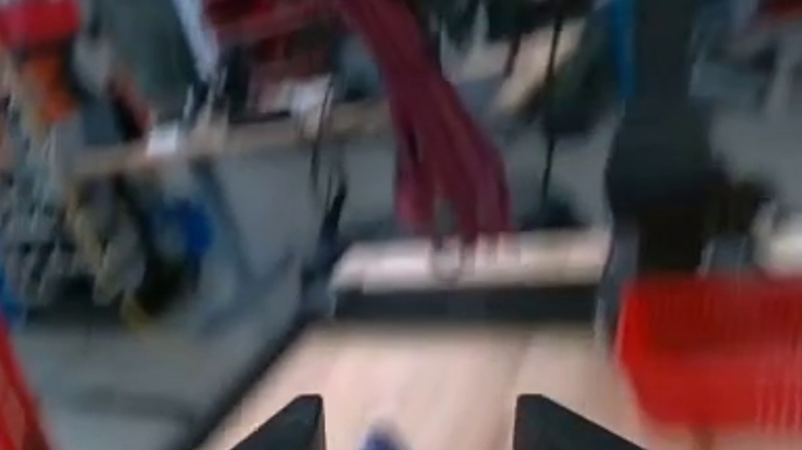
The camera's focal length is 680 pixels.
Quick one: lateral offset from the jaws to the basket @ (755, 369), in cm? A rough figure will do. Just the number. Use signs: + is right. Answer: +23
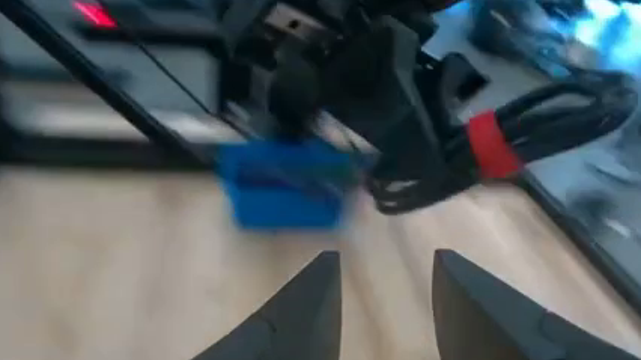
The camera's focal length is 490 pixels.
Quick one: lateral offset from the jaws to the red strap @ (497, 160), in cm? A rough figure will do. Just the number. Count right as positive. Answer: +5
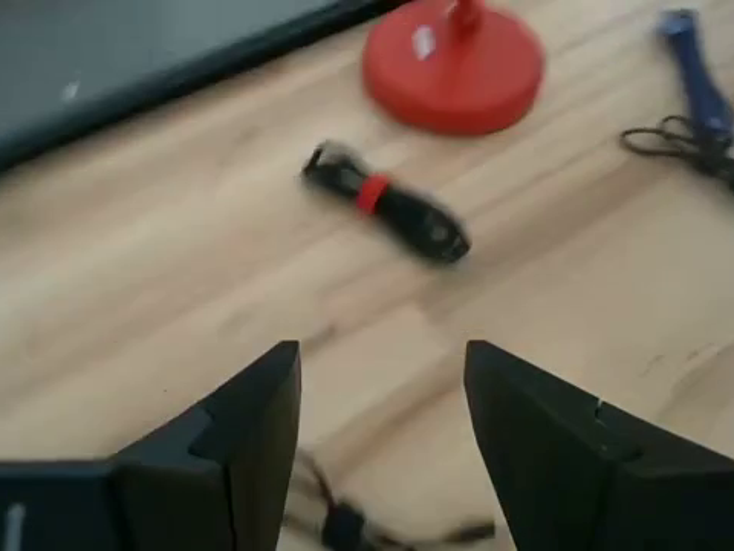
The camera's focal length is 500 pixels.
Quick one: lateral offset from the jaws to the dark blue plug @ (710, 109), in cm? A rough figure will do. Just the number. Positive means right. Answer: +28
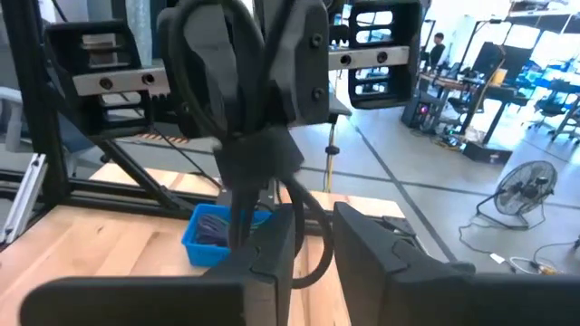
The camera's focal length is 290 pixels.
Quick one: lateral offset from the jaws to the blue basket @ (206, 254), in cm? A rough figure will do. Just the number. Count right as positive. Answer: -14
